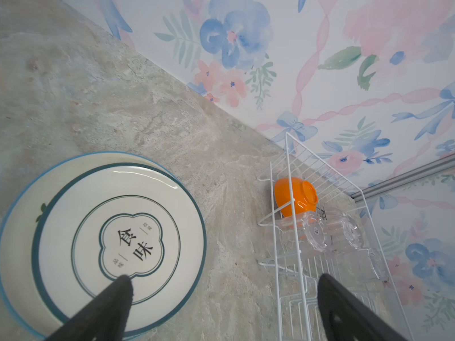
Operator: If I want the fingers aimed exactly at the plain white plate at pixel <29, 309>, how do I shift them without going forward? A rough figure will do. Tell me briefly.
Robot: 16 cm left and 7 cm down.
Operator: What is the distance that the fingertips are from the orange bowl at pixel <306, 199>? A rough figure will do. Tell me briefly.
Robot: Around 37 cm to the orange bowl at pixel <306, 199>.
Operator: how far do I still have to push forward to be even with the plain white plate at pixel <29, 309>
A rough figure will do. Tell me briefly.
Robot: Around 3 cm forward.
